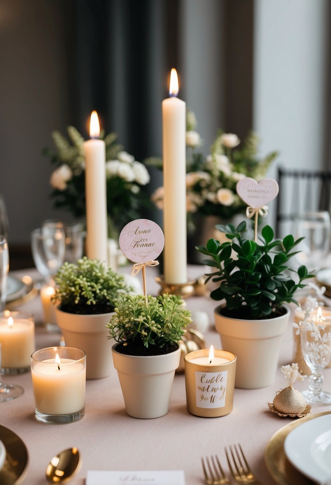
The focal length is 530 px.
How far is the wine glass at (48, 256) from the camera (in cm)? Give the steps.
Endpoints: (49, 223), (49, 282)
Actual size: about 15.9 cm
Apparent size = 282 - 223 = 59 px
Depth = focal length * actual size / apparent size = 530 * 15.9 / 59 = 142.8 cm
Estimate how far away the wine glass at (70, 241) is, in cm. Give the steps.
Endpoints: (42, 226), (83, 226)
Actual size: about 11.2 cm
Apparent size = 83 - 42 = 41 px
Depth = focal length * actual size / apparent size = 530 * 11.2 / 41 = 144.8 cm
